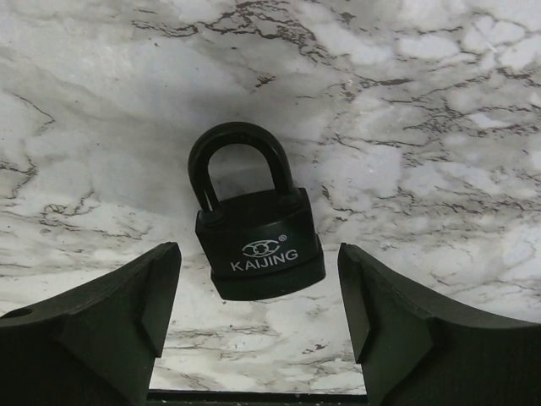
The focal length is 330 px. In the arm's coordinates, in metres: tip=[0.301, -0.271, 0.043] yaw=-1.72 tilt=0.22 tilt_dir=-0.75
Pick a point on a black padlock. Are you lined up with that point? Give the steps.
Black padlock: at (258, 237)
Spot straight below the gripper: (258, 249)
Gap right in the picture ~ 0.000 m
Gap up in the picture ~ 0.007 m
Picture right, in the arm's axes = (cos(yaw), sin(yaw)) = (cos(-1.72), sin(-1.72)) = (-0.149, -0.989)
Picture up, in the arm's axes = (-sin(yaw), cos(yaw)) = (0.989, -0.149)
Move = gap right * picture right + gap up * picture up = 0.000 * (-0.149, -0.989) + 0.007 * (0.989, -0.149) = (0.007, -0.001) m
Target = tip + move = (0.301, -0.271) + (0.007, -0.001) = (0.308, -0.272) m
Length of the move = sqrt(0.007**2 + (-0.001)**2) = 0.007 m
Lined up (within 0.02 m)? 0.007 < 0.02, so yes
